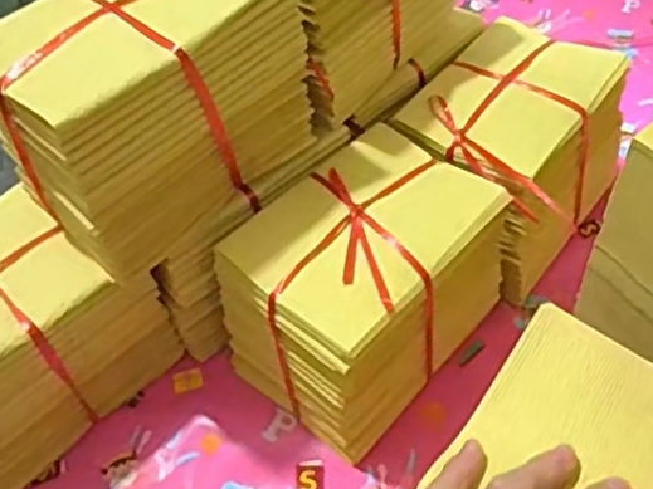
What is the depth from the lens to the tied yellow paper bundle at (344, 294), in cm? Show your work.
Opposite edges: (454, 166), (258, 391)
Real span parallel to the image plane ~ 20.6 cm
Span in pixels = sqrt((454 - 258)**2 + (391 - 166)**2) = 298 px
Focal length ~ 800 px
Distance from the camera = focal length * real span / span in pixels = 800 * 20.6 / 298 = 55.3 cm
